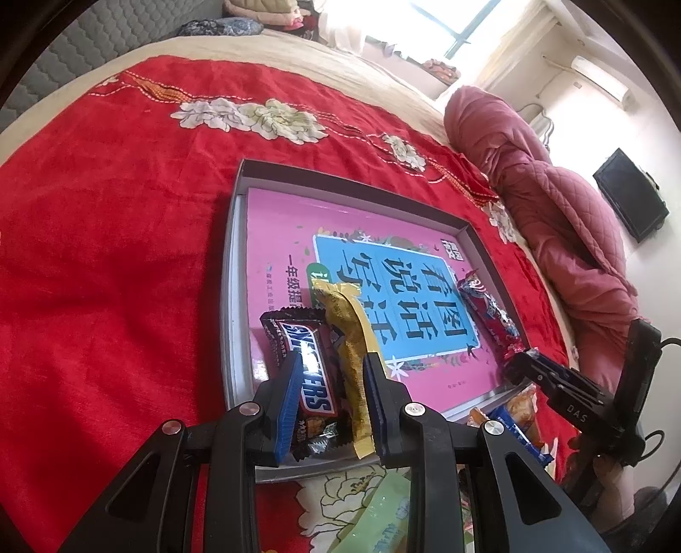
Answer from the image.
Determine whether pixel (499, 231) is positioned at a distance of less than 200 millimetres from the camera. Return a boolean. false
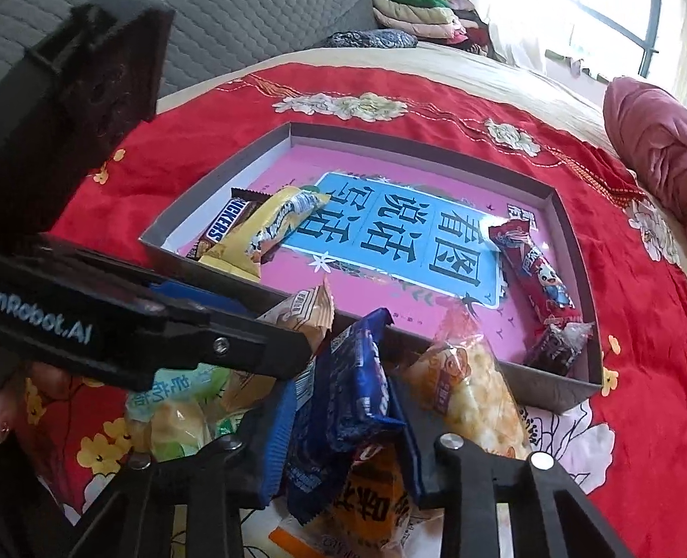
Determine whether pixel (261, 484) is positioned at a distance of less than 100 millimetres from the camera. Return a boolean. true
